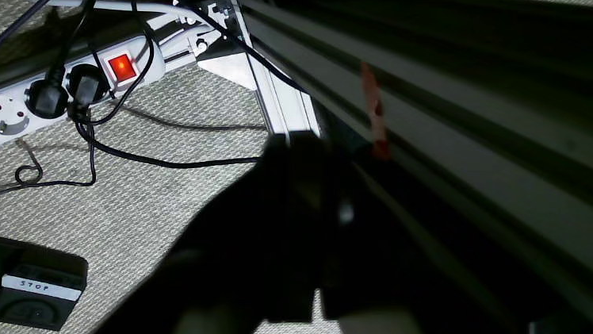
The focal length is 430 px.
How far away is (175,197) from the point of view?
661 mm

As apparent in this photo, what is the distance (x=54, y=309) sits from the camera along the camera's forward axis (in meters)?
0.630

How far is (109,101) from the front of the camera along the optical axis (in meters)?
0.570

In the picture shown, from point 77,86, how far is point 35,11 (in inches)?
4.42

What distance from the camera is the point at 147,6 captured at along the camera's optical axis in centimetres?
48.6

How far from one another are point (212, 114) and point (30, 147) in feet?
0.794

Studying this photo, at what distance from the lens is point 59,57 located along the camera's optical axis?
1.549ft

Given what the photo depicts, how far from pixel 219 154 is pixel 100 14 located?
0.246 m

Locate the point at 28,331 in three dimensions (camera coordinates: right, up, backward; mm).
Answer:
(-429, -263, -681)

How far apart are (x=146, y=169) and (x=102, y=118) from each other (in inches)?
3.73

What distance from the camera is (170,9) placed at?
1.605ft

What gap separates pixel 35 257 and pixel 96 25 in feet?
1.137

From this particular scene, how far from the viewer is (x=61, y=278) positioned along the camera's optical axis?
2.032 feet

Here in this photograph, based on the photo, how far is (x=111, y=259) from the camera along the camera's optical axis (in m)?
0.675

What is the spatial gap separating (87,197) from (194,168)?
0.157m

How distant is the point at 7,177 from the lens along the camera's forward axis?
0.575 meters

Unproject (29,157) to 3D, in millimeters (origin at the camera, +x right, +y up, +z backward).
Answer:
(-355, 12, -573)

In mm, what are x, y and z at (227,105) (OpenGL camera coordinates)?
(-99, 89, -624)
